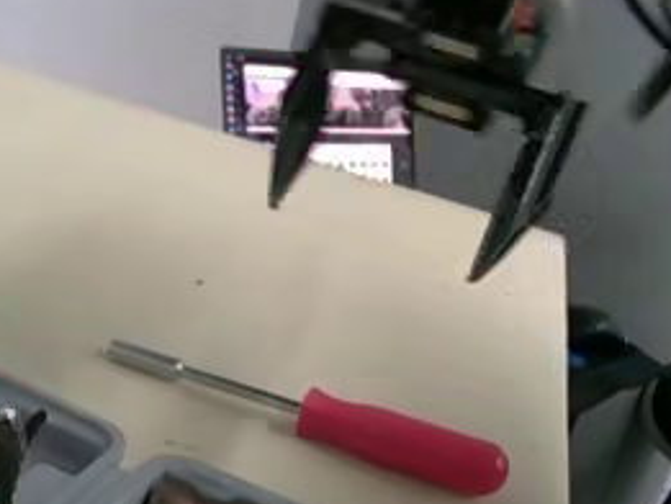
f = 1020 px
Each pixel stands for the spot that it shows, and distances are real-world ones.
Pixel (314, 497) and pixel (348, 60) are 16.9 centimetres apart.
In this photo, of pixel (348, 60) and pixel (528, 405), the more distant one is pixel (528, 405).
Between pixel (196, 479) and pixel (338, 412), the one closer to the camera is pixel (196, 479).
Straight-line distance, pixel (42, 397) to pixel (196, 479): 6.3 centimetres.
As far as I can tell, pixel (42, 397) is 33.9 centimetres from the camera.
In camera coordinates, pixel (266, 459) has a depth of 37.6 centimetres.
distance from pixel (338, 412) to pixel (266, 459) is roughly 3.7 centimetres
